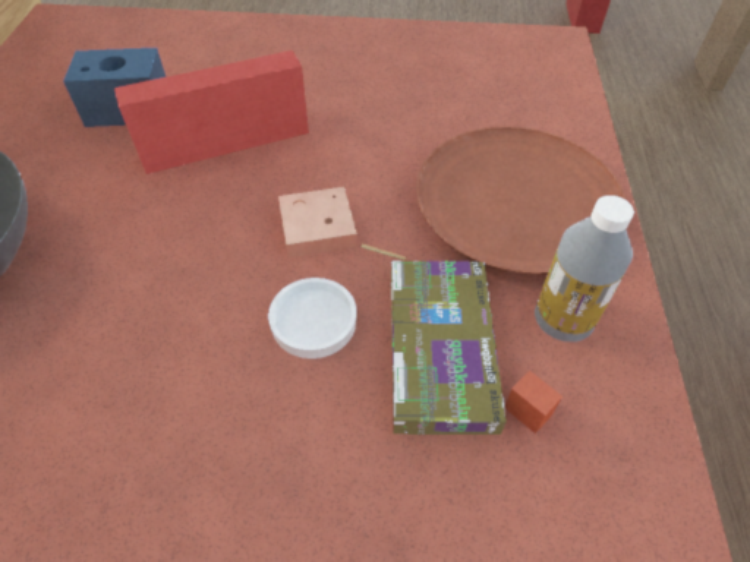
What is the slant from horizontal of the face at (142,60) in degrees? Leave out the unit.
0
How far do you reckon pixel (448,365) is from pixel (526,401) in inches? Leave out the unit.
3.0
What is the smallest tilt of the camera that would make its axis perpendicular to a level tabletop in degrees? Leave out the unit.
38
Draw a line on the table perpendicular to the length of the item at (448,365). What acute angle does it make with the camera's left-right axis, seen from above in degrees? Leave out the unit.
0
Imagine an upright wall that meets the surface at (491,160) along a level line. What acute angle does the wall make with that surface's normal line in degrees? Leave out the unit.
0
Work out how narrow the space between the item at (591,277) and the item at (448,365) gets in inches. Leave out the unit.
2.1
